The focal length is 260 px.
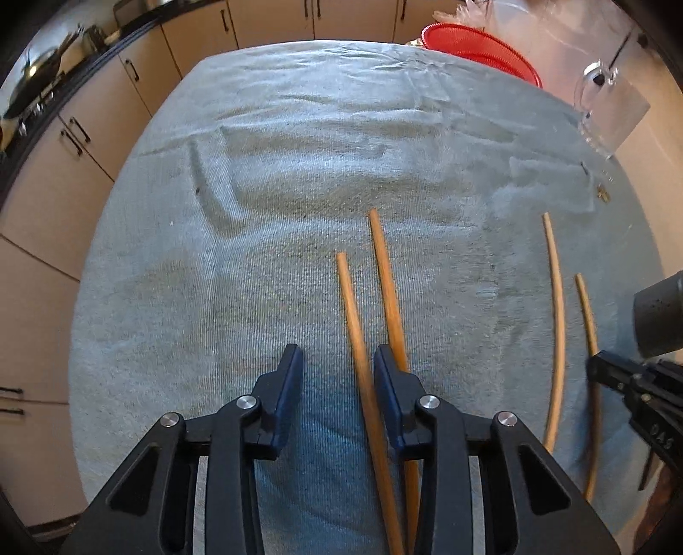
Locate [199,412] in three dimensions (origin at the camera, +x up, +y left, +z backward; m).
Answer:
(-0.068, 0.075, -0.114)

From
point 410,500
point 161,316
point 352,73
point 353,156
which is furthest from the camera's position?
point 352,73

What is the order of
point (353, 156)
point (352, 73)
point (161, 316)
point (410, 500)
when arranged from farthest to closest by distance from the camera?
1. point (352, 73)
2. point (353, 156)
3. point (161, 316)
4. point (410, 500)

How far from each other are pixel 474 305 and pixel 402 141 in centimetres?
12.9

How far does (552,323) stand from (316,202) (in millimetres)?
176

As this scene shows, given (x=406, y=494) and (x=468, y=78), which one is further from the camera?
(x=468, y=78)

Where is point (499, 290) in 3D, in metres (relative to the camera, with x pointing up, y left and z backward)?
(-0.004, -0.098, -0.138)

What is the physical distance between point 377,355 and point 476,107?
26.5cm

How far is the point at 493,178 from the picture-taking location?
0.17 m

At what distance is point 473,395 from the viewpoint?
12.0 centimetres

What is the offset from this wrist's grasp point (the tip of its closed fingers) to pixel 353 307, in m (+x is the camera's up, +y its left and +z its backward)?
(0.023, -0.008, -0.002)

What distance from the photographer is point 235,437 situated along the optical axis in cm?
6.1

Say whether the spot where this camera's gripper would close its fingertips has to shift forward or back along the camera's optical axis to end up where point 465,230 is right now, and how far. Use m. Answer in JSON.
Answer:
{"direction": "forward", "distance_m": 0.020}

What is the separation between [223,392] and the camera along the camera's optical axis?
0.388ft

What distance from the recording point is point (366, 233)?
0.482 ft

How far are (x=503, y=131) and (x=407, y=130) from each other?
0.365 feet

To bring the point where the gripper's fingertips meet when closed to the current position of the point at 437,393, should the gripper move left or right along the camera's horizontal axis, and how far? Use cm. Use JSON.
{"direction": "right", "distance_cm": 5.1}

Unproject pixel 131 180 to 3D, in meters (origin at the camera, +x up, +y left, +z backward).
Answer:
(0.092, 0.182, -0.162)

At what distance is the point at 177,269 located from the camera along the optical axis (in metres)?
0.14

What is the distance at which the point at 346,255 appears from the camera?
0.468ft

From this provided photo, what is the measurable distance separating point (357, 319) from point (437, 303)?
0.04 meters

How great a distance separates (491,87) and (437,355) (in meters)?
0.34

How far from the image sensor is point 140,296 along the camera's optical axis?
132 millimetres

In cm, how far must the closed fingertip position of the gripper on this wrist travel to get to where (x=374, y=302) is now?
3.2

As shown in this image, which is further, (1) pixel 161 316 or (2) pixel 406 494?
(1) pixel 161 316

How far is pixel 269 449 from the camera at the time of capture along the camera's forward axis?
0.07m

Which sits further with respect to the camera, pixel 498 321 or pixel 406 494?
pixel 498 321
